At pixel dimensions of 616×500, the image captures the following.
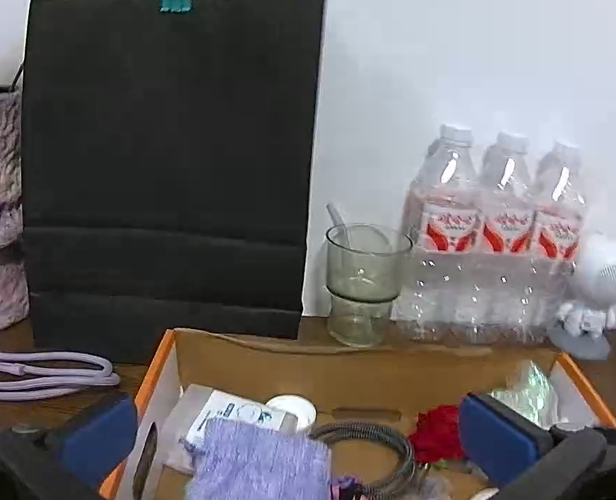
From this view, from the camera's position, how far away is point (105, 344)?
44.7 centimetres

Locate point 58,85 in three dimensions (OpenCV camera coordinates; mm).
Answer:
(-199, -133, 376)

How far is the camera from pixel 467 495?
33.7cm

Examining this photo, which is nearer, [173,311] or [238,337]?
[238,337]

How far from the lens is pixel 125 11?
36.9 cm

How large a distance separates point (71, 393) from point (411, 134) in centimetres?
39.6

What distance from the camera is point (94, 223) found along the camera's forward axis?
415mm

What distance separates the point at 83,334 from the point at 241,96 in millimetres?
251

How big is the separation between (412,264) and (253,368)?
0.657 ft

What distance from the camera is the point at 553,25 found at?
46.3cm

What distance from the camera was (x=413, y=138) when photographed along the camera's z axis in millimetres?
513

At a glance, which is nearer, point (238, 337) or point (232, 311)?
point (238, 337)

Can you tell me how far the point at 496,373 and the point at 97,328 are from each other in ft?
1.131

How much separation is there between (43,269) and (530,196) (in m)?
0.470

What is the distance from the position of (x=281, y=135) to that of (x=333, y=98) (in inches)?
4.73

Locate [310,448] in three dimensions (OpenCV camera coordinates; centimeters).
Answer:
(0.2, 12.5, 31.8)

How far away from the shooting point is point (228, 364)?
0.400 meters

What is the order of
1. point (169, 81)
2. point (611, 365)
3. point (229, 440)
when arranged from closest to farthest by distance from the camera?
1. point (229, 440)
2. point (169, 81)
3. point (611, 365)

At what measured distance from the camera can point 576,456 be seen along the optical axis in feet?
0.257

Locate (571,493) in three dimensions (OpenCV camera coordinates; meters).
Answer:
(0.042, 0.038, 0.070)

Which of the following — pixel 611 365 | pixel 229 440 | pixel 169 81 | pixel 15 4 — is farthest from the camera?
pixel 611 365

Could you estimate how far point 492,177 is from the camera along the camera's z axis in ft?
1.652

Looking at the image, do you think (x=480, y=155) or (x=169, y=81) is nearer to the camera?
(x=169, y=81)
